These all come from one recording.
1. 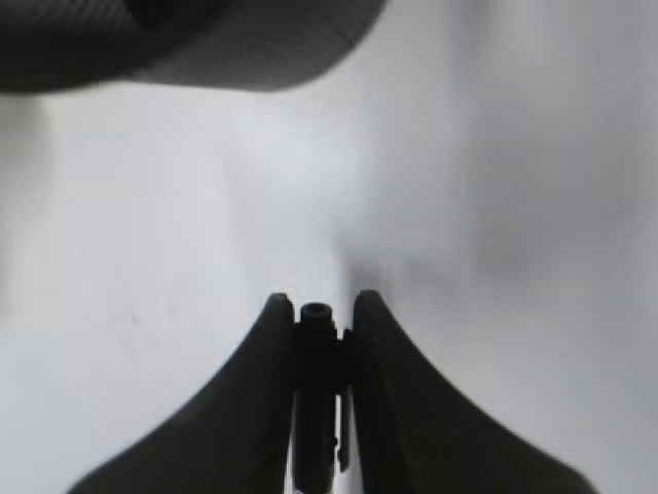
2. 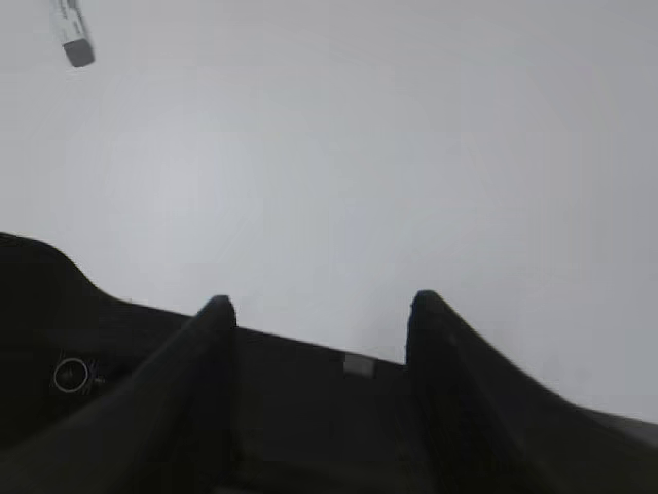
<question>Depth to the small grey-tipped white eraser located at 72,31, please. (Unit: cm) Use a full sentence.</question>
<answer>The small grey-tipped white eraser located at 72,31 is at a depth of 32.4 cm.</answer>
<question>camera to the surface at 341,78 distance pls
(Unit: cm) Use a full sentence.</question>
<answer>From where the picture was taken, the surface at 341,78 is about 35.0 cm away.</answer>
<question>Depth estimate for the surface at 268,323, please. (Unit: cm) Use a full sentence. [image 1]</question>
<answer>The distance from the camera to the surface at 268,323 is 10.0 cm.</answer>
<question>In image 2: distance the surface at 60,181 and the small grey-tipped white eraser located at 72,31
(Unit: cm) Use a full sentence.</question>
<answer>The straight-line distance between the surface at 60,181 and the small grey-tipped white eraser located at 72,31 is 9.7 cm.</answer>
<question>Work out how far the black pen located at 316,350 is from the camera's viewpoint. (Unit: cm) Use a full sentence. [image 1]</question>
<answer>The camera sees the black pen located at 316,350 at a depth of 11.0 cm.</answer>
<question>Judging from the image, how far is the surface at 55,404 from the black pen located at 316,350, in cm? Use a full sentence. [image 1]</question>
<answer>A straight line from the surface at 55,404 to the black pen located at 316,350 would be 11.7 cm long.</answer>
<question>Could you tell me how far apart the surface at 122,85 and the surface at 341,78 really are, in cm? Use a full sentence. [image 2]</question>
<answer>The estimated distance from the surface at 341,78 to the surface at 122,85 is 14.5 cm.</answer>
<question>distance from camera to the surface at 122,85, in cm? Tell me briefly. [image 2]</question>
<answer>The camera depth at the surface at 122,85 is 33.1 cm.</answer>
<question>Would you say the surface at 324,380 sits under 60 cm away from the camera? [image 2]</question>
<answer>Yep</answer>
